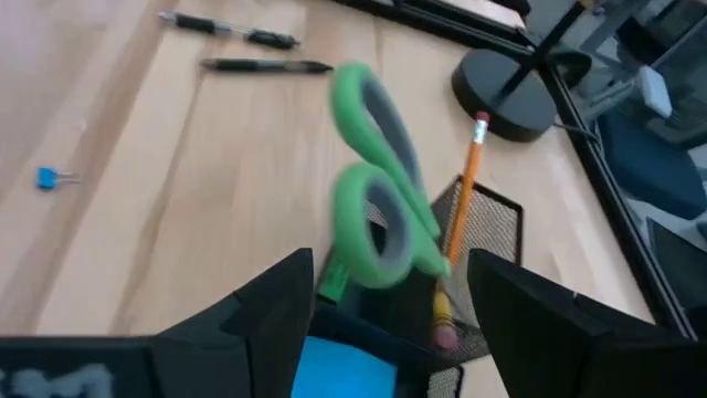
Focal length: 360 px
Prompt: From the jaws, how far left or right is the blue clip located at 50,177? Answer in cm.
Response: Around 22.0 cm to the left.

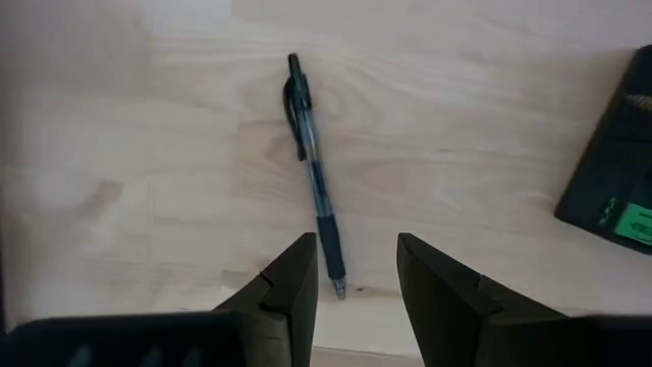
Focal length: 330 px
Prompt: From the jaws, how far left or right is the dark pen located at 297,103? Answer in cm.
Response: Around 2.6 cm to the left.

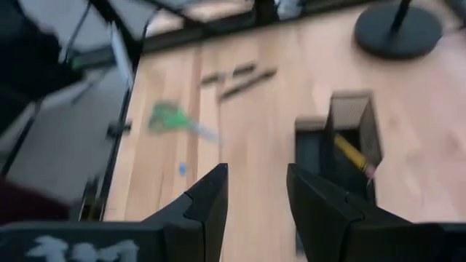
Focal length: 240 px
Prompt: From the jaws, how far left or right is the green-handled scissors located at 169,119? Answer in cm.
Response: Around 14.9 cm to the left.

